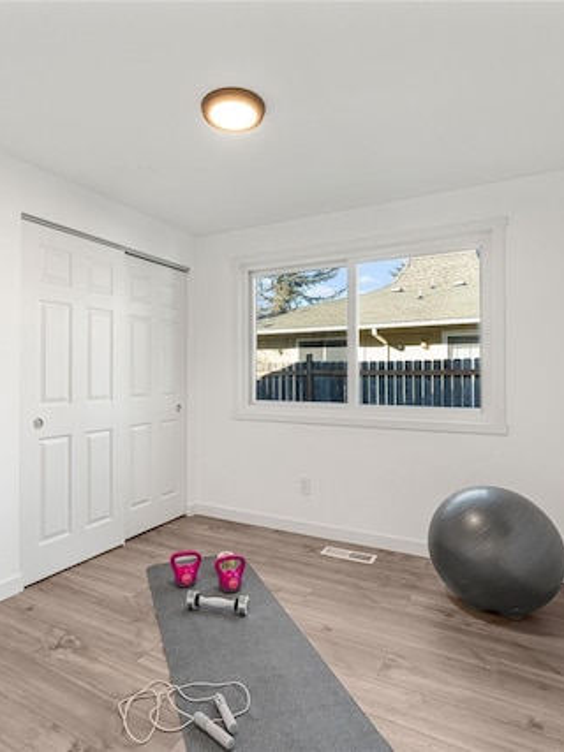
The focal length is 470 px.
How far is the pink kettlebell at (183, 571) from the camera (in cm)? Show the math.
Opposite edges: (185, 549), (185, 588)
Real size ≈ 22.0 cm
Size in pixels = 588 - 549 = 39 px
Depth = focal length · real size / size in pixels = 470 · 22.0 / 39 = 265.1 cm
